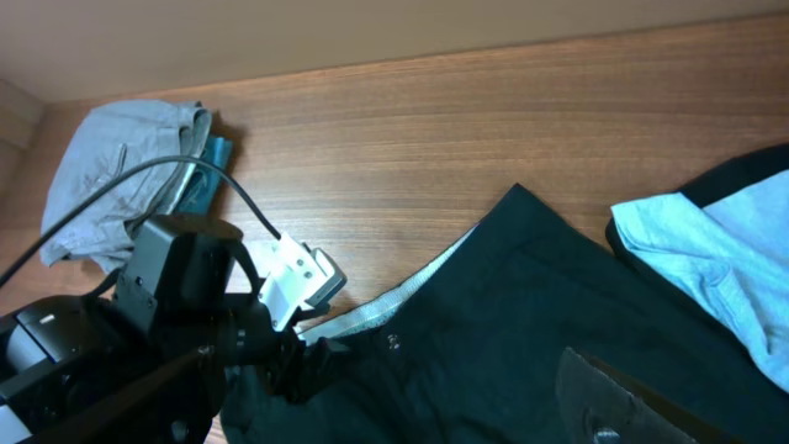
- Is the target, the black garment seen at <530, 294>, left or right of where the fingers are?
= right
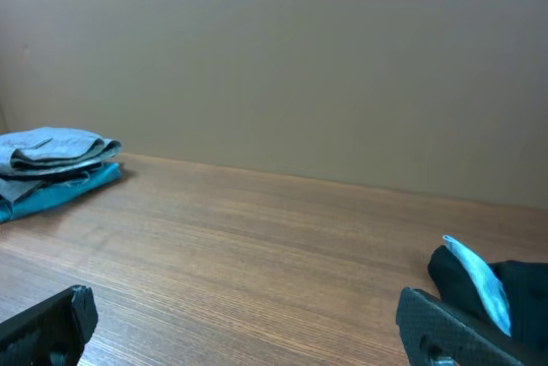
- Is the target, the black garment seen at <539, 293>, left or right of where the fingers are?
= right
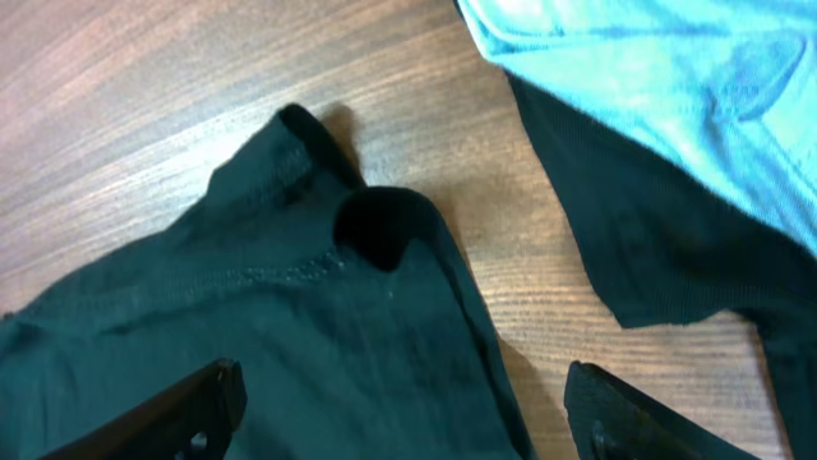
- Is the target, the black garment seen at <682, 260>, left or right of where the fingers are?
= right
